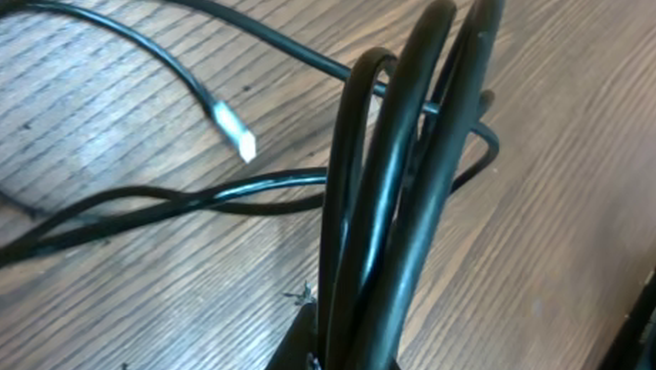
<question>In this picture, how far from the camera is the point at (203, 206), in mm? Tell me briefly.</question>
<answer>About 235 millimetres.</answer>
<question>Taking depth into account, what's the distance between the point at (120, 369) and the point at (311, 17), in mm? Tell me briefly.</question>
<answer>Around 206 millimetres, point to point.</answer>
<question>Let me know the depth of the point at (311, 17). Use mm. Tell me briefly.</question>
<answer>Somewhere near 266 millimetres.</answer>
